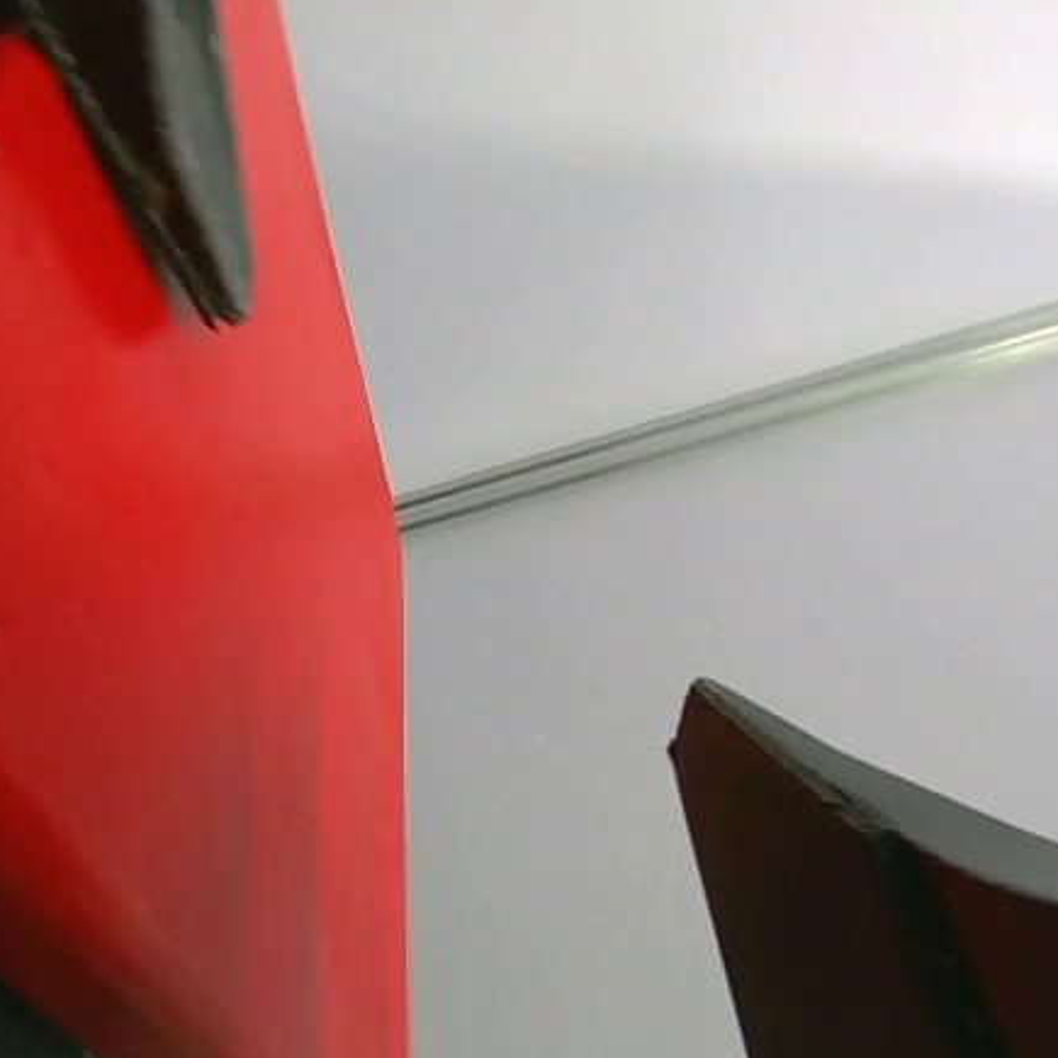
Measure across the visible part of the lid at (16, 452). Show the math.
True size ≈ 9.0 cm
Endpoints: (11, 37), (24, 991)
Size in the image = sqrt((24 - 11)^2 + (991 - 37)^2) = 954 px
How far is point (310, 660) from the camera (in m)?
0.16
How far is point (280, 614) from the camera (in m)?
0.15
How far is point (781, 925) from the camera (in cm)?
10.5
